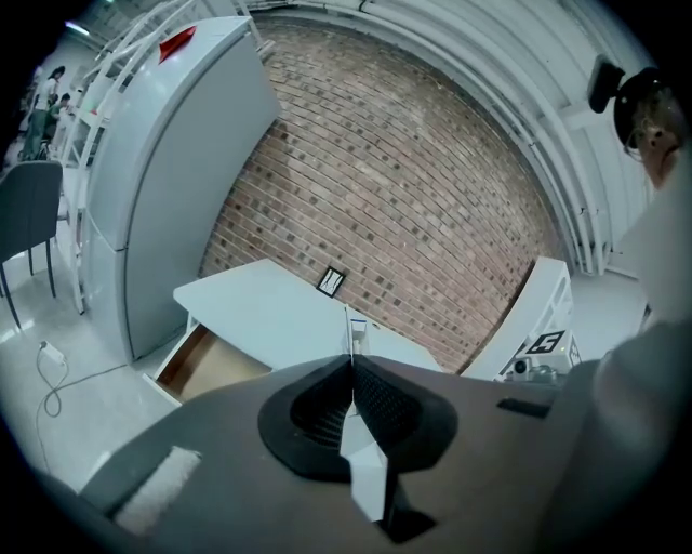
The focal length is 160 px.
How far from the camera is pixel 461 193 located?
845 mm

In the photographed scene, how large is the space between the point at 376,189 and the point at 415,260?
464mm

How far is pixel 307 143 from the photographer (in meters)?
0.742

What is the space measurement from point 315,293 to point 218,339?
493 millimetres

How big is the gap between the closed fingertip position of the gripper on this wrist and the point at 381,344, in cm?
72.2

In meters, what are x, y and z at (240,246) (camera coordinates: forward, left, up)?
(0.854, 0.630, 0.170)

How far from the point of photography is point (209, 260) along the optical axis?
33.68 inches

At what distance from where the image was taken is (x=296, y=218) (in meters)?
0.842

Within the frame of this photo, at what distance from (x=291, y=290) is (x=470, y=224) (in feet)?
3.766

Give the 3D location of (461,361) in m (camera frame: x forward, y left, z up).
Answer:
(1.172, -0.997, -0.766)

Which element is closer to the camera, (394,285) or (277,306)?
(277,306)

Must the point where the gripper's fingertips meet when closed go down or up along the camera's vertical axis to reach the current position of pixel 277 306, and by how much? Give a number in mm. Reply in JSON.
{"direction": "down", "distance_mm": 60}

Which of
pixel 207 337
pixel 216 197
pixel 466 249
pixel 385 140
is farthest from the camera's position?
pixel 466 249

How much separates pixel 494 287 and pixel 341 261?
1.195 m

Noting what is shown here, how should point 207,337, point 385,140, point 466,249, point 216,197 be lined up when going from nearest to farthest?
point 207,337 < point 216,197 < point 385,140 < point 466,249

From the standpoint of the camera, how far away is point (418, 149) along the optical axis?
0.775m

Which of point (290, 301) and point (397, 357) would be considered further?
point (397, 357)

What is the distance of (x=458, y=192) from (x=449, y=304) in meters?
0.748

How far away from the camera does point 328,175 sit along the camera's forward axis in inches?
31.36

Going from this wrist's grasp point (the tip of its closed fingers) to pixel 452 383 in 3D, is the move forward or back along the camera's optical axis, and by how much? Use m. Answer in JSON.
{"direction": "back", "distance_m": 0.053}

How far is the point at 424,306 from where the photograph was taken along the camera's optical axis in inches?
39.91

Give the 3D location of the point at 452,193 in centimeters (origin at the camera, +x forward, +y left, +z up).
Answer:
(84.5, -64.3, 50.5)

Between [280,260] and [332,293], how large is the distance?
0.354 meters

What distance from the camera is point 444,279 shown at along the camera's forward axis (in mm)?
977

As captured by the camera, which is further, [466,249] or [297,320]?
[466,249]

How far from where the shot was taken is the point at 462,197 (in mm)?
852

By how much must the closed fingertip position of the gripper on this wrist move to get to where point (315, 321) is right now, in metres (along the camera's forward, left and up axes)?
(0.507, 0.135, -0.129)
